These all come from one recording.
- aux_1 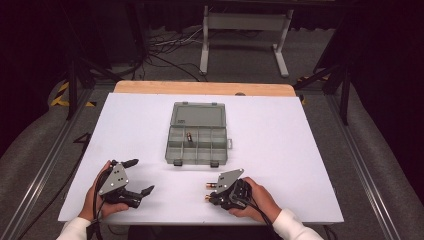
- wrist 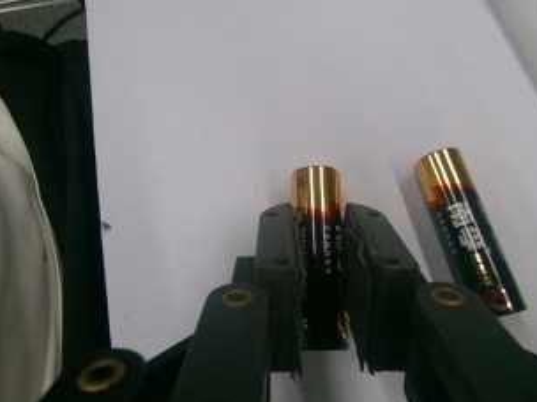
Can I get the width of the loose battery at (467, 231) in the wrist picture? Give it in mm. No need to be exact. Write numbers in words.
Fourteen millimetres.

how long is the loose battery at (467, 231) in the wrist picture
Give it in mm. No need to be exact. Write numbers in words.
Forty-eight millimetres.

